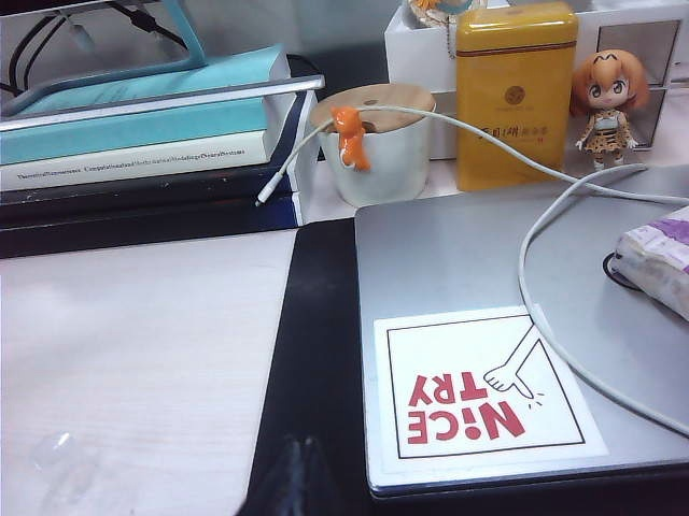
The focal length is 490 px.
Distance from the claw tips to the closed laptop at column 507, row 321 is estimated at 195 mm.
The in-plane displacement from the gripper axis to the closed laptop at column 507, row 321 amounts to 91 mm to the right and 88 mm down.
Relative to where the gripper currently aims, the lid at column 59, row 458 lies 147 mm to the left and 145 mm down.
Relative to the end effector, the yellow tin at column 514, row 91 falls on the right.
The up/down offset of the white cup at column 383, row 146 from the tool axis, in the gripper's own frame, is 44 mm down.
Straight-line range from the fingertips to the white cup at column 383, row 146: 312 mm.
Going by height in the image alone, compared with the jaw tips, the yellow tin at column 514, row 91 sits higher.
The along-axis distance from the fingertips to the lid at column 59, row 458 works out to 100 mm.
